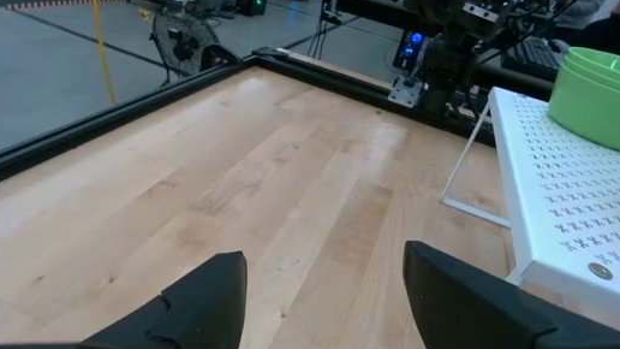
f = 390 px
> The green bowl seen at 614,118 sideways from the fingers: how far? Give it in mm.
right by 271 millimeters
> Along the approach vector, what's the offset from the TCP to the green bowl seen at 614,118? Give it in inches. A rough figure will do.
9 inches
